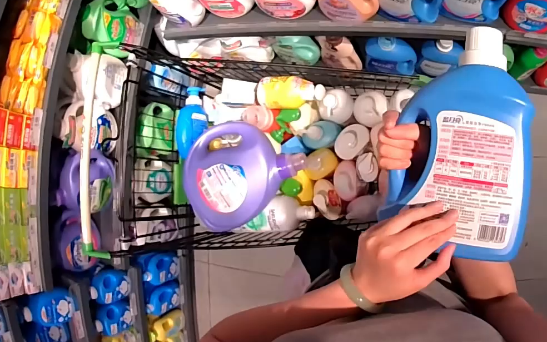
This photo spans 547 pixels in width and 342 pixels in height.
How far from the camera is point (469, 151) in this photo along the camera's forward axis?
0.318 metres

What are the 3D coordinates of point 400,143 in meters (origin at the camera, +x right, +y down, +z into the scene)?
(0.152, -0.032, 0.390)

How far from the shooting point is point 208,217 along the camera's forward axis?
83.4cm

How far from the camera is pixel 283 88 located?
805 mm

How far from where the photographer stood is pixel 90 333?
3.278 feet

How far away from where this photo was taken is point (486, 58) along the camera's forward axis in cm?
31.6

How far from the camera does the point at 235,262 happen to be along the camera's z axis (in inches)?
66.25

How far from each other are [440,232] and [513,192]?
3.58 inches

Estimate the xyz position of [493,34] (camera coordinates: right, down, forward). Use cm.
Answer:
(25.2, -15.6, 31.4)

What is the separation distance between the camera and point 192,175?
0.827m

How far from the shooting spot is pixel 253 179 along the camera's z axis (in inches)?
31.60

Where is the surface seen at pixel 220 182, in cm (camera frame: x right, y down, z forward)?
(-12.7, 3.0, 80.9)

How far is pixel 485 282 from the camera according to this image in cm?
37.3
